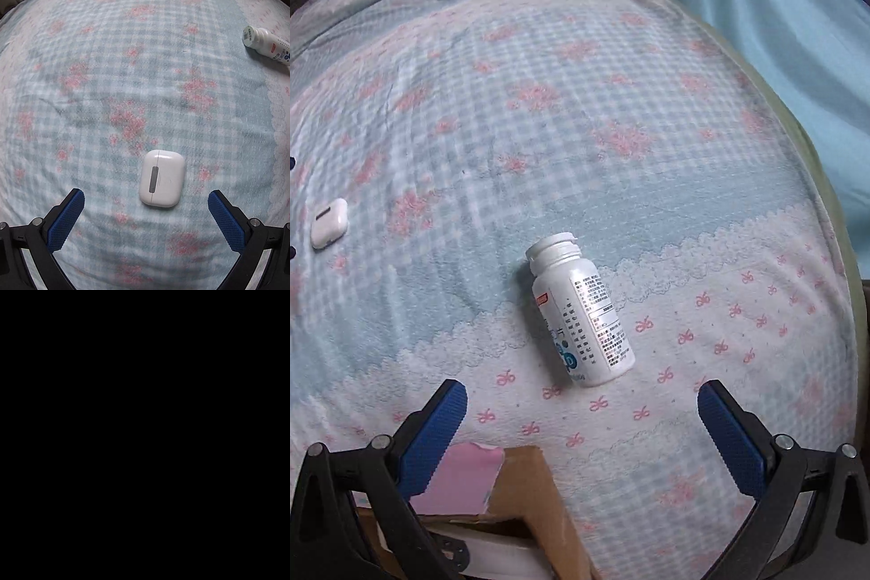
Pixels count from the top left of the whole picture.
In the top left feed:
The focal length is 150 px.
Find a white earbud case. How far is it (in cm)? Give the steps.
Position in the image: (161, 178)
Opposite edges: (157, 206), (166, 150)
Apparent size = sqrt((166 - 157)^2 + (206 - 150)^2) = 57 px
Real size ≈ 6.1 cm
Depth = focal length * real size / apparent size = 150 * 6.1 / 57 = 16.1 cm
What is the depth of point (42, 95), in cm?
20.1
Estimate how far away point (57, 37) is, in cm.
20.8
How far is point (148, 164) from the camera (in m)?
0.157
